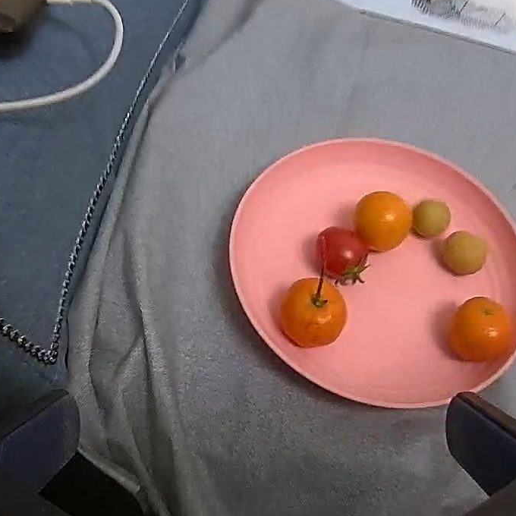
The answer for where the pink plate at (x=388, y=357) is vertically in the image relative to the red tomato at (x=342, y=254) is down.
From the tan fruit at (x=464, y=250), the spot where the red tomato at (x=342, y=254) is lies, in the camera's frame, 8 cm to the left, 0 cm down and 2 cm back.
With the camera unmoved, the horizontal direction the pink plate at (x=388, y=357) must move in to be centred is left.
